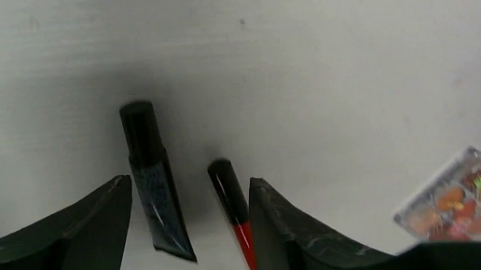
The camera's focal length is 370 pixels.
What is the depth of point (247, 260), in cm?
23.0
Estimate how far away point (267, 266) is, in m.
0.10
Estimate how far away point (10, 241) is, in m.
0.08
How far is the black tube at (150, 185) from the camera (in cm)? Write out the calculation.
Actual size ≈ 1.8 cm
Edge pixels: (137, 189), (173, 179)
Size in the image = √((173 − 137)² + (189 − 179)²) = 37 px
Depth = focal length × actual size ÷ size in the image = 370 × 1.8 ÷ 37 = 18.0 cm
